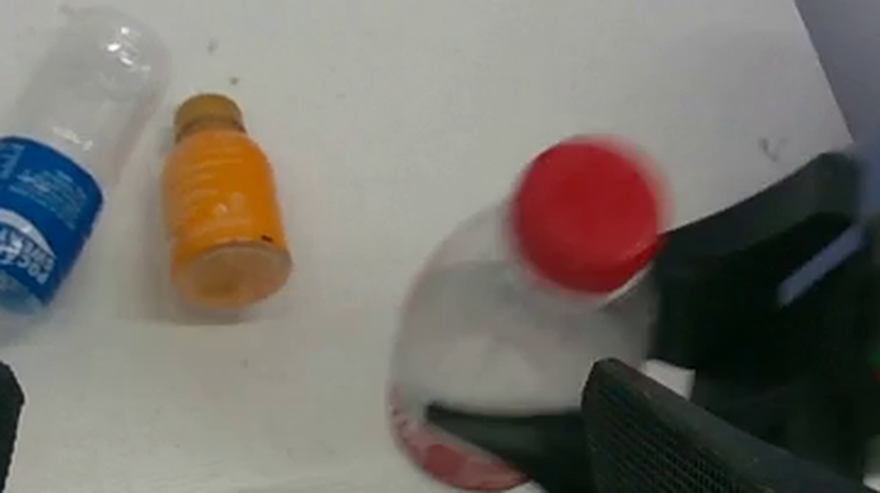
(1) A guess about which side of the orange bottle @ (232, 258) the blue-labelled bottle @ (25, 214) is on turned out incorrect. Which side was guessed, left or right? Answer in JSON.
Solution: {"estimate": "right"}
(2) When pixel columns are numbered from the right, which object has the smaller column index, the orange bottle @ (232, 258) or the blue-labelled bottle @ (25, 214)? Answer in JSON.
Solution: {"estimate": "the orange bottle"}
